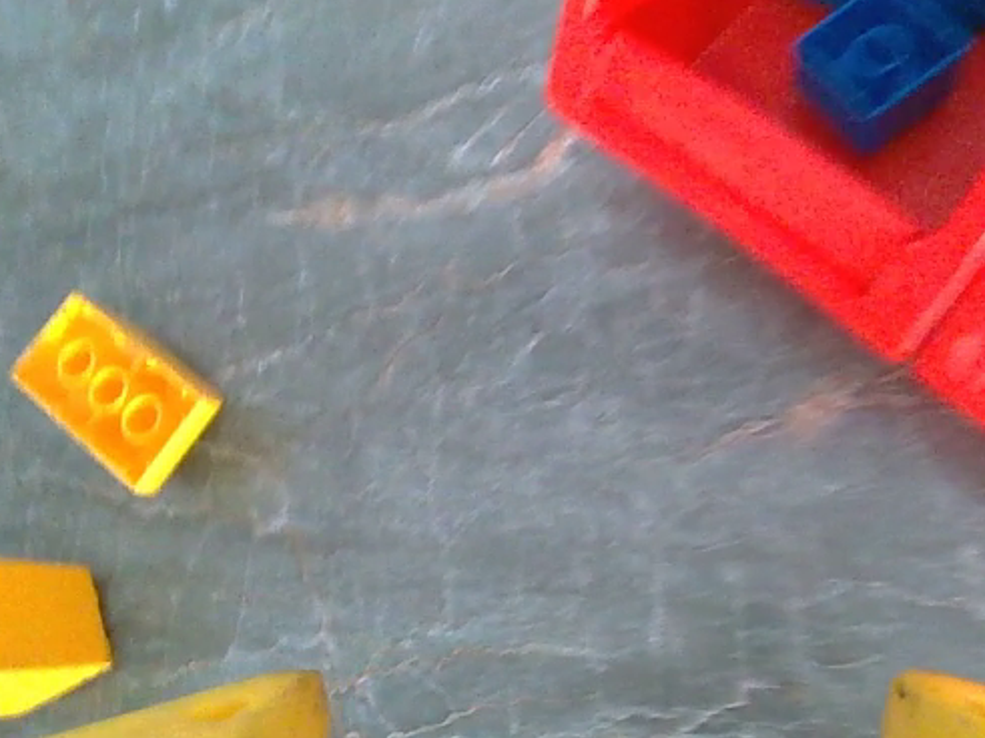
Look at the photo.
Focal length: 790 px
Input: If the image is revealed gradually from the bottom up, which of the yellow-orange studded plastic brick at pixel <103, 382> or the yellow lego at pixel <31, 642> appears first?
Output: The yellow lego
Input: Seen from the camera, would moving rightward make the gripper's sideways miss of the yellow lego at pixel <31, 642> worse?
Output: Yes
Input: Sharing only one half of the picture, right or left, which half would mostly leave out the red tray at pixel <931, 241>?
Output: Left
